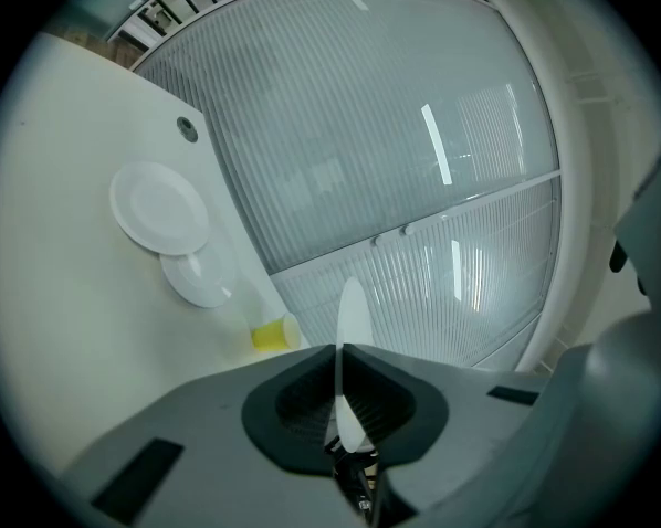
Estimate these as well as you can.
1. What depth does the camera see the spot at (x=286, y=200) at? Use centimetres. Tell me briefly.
Looks like 42.7 cm.
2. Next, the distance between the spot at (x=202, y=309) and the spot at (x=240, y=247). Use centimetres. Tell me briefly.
About 17.7 cm.
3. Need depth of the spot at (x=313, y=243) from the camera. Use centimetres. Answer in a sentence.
Its depth is about 47.5 cm.
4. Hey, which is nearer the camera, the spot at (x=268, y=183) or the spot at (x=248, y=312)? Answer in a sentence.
The spot at (x=248, y=312) is closer.
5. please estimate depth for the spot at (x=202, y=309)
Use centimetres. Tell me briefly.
Around 19.8 cm.
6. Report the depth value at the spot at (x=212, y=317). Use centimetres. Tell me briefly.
About 21.1 cm from the camera.
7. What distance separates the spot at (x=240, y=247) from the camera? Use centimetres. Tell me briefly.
About 34.3 cm.
